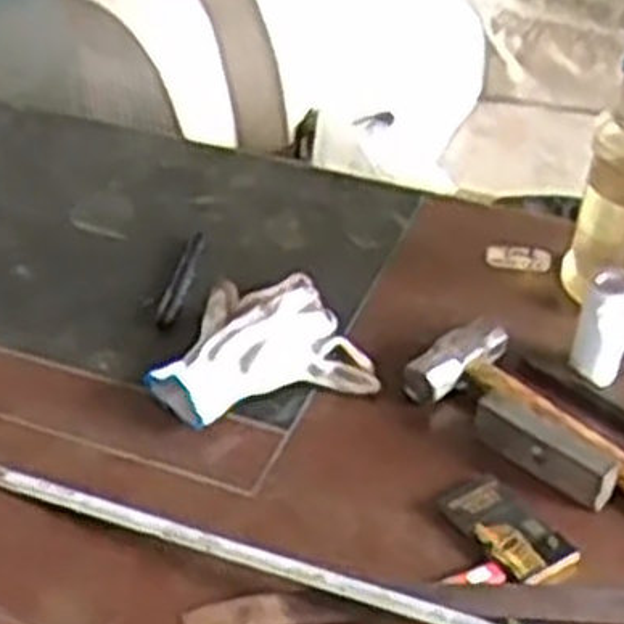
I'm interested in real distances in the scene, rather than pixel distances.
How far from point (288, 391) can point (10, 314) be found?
0.929 ft

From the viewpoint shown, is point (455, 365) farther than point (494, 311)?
No

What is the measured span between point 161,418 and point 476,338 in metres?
0.281

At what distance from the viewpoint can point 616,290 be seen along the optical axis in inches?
41.49

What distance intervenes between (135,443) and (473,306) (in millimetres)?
371

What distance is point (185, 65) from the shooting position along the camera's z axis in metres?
1.608

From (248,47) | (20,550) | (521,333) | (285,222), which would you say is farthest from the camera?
(248,47)

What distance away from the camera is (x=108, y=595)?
0.896 m

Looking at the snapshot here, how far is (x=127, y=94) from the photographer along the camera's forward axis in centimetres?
159.8

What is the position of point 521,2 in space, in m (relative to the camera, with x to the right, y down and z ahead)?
(0.372, -0.550, 2.305)

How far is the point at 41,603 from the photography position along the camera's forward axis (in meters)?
0.893

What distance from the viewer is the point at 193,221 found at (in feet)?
4.213

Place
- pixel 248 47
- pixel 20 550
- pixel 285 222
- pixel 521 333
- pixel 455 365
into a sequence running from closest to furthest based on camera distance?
1. pixel 20 550
2. pixel 455 365
3. pixel 521 333
4. pixel 285 222
5. pixel 248 47

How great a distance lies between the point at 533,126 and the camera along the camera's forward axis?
218.5 centimetres

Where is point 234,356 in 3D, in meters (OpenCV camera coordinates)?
(-0.068, 0.038, 1.072)

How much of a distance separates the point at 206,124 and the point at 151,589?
0.855m

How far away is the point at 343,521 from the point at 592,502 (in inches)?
7.72

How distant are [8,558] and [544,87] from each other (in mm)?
1564

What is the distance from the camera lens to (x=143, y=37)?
1.560m

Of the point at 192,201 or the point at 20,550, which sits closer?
the point at 20,550

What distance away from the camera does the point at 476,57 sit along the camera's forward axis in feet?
7.317

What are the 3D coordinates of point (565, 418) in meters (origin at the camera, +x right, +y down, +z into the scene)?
(0.207, 0.089, 1.034)

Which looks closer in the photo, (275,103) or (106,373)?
(106,373)
